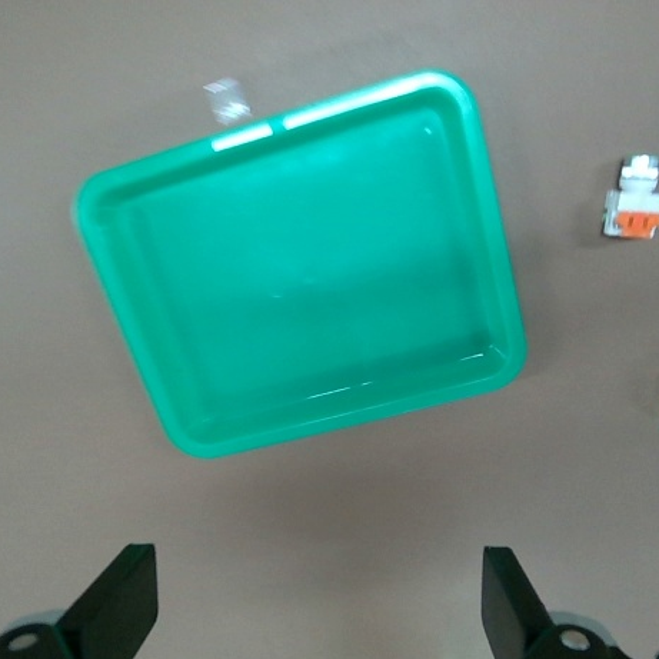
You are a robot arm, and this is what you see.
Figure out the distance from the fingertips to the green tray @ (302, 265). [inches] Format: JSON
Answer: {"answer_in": 13.4}
